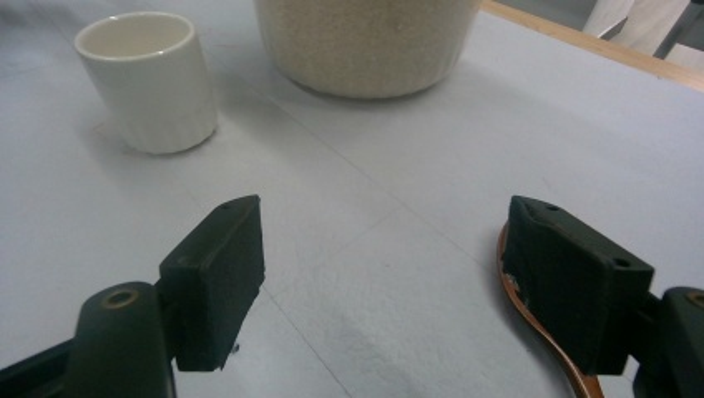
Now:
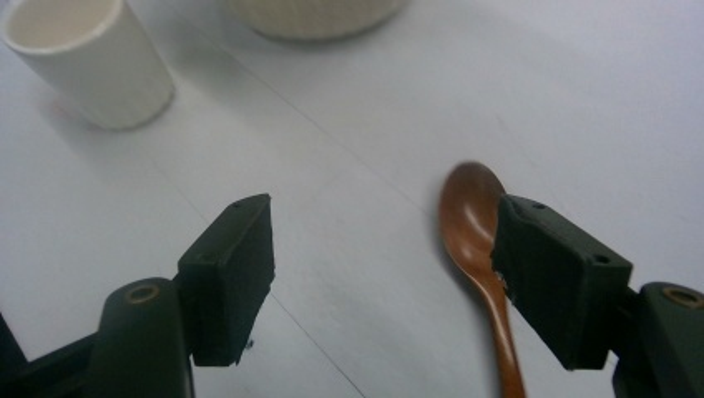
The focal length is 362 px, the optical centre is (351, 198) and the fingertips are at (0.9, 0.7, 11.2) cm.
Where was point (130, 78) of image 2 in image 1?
[181, 102]
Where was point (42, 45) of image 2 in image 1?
[108, 55]
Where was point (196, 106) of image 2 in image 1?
[237, 143]
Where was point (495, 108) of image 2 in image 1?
[540, 172]
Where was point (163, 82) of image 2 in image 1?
[210, 116]
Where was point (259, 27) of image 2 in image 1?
[310, 80]
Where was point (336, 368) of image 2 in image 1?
out of view
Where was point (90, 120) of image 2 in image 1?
[128, 141]
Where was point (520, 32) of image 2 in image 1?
[555, 112]
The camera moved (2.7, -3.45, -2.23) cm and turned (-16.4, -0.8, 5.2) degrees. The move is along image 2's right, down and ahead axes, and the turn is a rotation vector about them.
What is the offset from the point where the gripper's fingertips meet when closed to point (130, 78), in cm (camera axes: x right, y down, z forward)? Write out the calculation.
Match in image 1: (181, 102)
Lens distortion: small
Corrected for the turn = (181, 102) rotated by (16.4, 0.8, -5.2) degrees = (153, -2)
Disparity in y = -2 - 78 = -80 px
Pixels from centre = -2 - 198 = -200 px
Depth = (focal length * move down - pixels from centre * move ahead) / disparity = (362 * (-3.45) - (-200) * (-2.23)) / (-80) = (-1248.9 - 446) / (-80) = -1694.9 / (-80) = 21.2 cm
Right of the camera ~ -13.1 cm
Down from the camera ~ -7.1 cm
Offset = (right, down, depth) - fingertips = (-13.1, -7.1, 21.2) - (0.9, 0.7, 11.2) = (-14.0, -7.8, 10.0) cm
Would closing now pinch that exact spot? no
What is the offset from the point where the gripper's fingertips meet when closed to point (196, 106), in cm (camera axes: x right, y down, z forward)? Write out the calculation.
Match in image 1: (237, 143)
Lens distortion: small
Corrected for the turn = (237, 143) rotated by (16.4, 0.8, -5.2) degrees = (223, 41)
Disparity in y = 41 - 106 = -65 px
Pixels from centre = 41 - 198 = -157 px
Depth = (focal length * move down - pixels from centre * move ahead) / disparity = (362 * (-3.45) - (-157) * (-2.23)) / (-65) = (-1248.9 - 350.11) / (-65) = -1599.01 / (-65) = 24.6 cm
Right of the camera = (x - centre x) * depth / focal length = (196 - 351) * 24.6 / 362 = -10.5 cm
Down from the camera = (y - centre y) * depth / focal length = (106 - 198) * 24.6 / 362 = -6.3 cm
Offset = (right, down, depth) - fingertips = (-10.5, -6.3, 24.6) - (0.9, 0.7, 11.2) = (-11.4, -7.0, 13.4) cm
Would closing now pinch that exact spot? no
